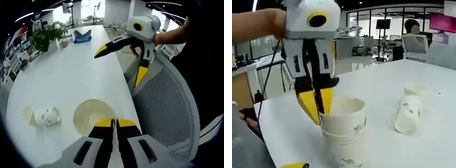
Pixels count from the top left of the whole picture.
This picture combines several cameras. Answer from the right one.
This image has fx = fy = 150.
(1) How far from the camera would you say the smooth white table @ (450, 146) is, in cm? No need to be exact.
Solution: 24
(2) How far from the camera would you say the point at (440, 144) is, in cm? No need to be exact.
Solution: 26
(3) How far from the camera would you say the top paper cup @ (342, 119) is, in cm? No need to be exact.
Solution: 18
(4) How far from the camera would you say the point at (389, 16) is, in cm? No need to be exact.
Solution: 540
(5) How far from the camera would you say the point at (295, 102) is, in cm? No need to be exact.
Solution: 53
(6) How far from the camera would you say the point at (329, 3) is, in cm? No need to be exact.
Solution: 17
